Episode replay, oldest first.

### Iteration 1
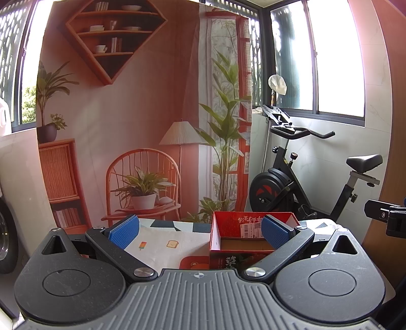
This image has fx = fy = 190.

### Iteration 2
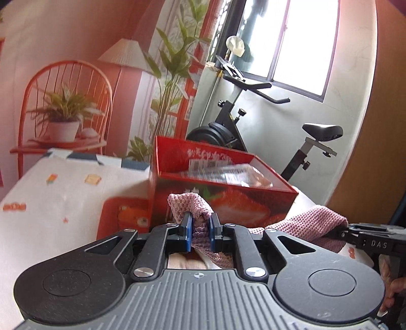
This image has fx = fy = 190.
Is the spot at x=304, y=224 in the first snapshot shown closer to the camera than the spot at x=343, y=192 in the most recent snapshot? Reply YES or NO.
NO

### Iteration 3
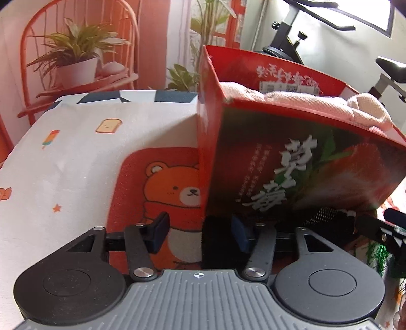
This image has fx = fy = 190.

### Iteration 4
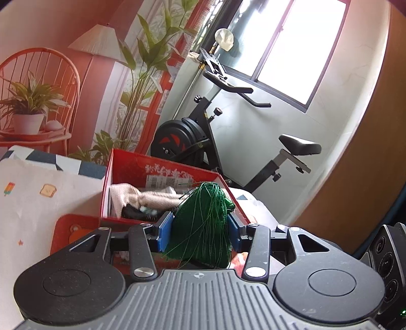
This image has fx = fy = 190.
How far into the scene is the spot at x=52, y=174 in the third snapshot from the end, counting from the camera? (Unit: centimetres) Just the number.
39.8
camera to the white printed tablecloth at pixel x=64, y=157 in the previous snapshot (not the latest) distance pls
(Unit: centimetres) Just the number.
23.2
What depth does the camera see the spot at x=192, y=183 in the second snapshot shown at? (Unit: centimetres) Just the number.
31.4
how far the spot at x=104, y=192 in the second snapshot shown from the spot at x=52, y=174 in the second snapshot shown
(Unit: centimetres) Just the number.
17.2
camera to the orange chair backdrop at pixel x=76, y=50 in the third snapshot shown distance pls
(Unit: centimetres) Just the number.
41.4
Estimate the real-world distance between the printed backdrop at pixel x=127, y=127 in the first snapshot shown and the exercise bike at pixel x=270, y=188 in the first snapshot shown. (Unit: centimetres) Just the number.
113.9
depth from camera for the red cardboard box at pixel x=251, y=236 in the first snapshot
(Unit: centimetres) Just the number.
70.1
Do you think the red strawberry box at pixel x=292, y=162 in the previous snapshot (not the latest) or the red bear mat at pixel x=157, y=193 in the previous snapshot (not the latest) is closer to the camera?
red strawberry box
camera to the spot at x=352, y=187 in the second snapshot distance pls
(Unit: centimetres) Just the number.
55.7
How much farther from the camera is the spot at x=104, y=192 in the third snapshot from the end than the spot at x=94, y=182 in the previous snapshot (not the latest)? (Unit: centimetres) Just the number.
21.0
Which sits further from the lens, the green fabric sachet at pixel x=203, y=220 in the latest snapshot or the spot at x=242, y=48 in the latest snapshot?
spot at x=242, y=48 in the latest snapshot
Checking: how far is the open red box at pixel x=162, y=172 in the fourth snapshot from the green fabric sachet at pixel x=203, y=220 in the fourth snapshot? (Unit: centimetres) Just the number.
37.0
